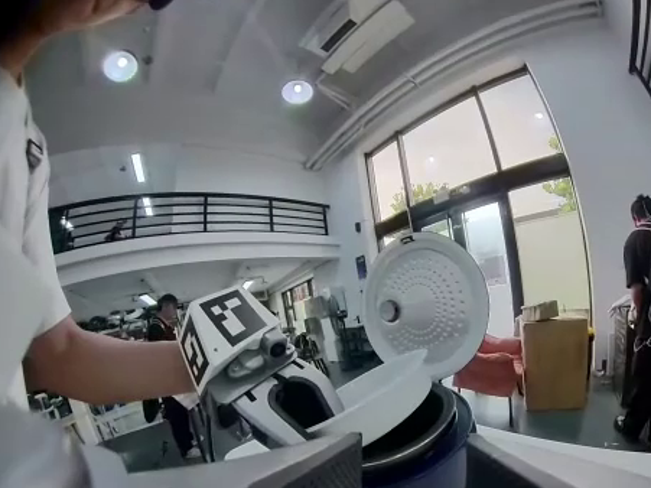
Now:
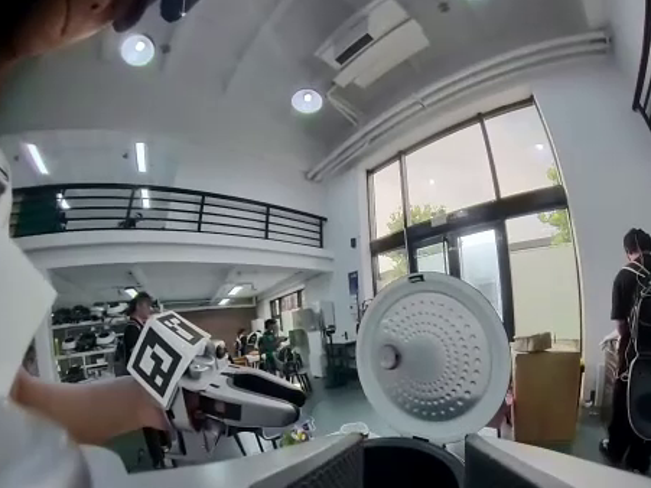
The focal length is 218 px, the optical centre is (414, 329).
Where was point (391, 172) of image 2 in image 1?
[390, 153]
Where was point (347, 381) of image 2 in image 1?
[363, 363]
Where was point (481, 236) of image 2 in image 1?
[485, 209]
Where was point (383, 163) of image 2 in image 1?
[380, 145]
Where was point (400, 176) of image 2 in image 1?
[399, 157]
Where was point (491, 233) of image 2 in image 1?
[495, 206]
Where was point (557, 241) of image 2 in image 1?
[564, 211]
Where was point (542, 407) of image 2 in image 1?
[552, 377]
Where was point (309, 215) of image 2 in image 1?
[312, 204]
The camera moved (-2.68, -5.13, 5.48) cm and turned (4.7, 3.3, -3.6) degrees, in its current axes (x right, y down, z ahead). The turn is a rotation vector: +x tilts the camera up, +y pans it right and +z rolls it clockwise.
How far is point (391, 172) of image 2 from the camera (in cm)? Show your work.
In image 1: (390, 153)
Lens distortion: too large to triangulate
Estimated depth: about 384.2 cm
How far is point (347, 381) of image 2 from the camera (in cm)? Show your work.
In image 1: (363, 363)
Lens distortion: small
With the camera's turn undone = (363, 363) rotated by (-4.7, -3.3, 3.6) degrees = (346, 378)
Disparity in y = 378 - 381 = -3 px, too small to triangulate
Estimated depth: about 402.2 cm
